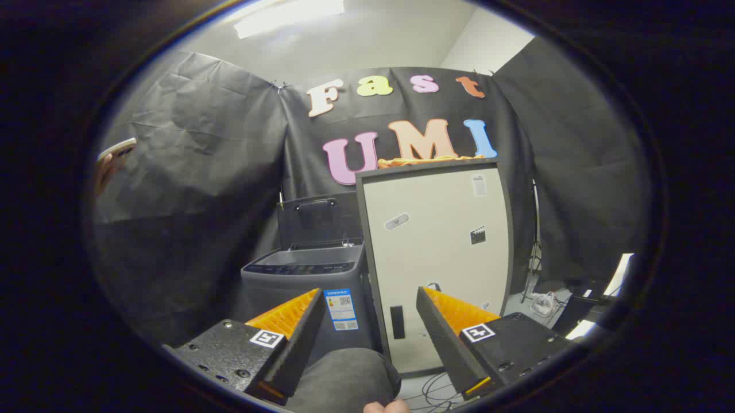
Which is farther out, the spot at x=499, y=325 or the spot at x=442, y=119? the spot at x=442, y=119
Locate the tall cream cabinet and estimate the distance from the camera (centimeters). It may not be in the frame, in which case answer can't see it. x=436, y=241, 39.5 cm
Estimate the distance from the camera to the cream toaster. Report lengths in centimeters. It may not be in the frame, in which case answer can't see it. can't see it
Find the grey top-loading washing machine and give the pixel. It may not be in the frame, in which case answer can't see it. x=304, y=287
